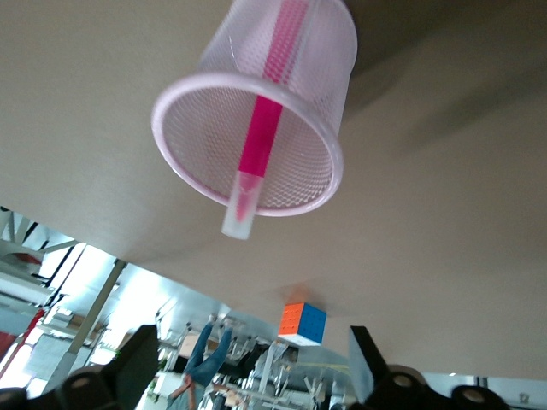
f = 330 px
the pale pink cup at x=201, y=123 vertical alignment error from the gripper axis, hand camera ... 4.2 in up
required lateral move for the pale pink cup at x=201, y=123 ... left
the pale pink cup at x=201, y=123 camera range ... 7.1 in
